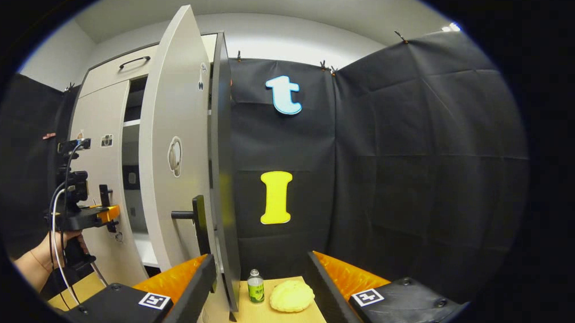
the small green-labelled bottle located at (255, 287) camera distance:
49.7 centimeters.
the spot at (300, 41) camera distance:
109.7 centimeters.
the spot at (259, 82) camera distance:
91.7 centimeters.
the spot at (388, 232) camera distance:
67.6 centimeters.
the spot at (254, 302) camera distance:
49.3 centimeters.
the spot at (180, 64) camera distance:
18.0 centimeters.
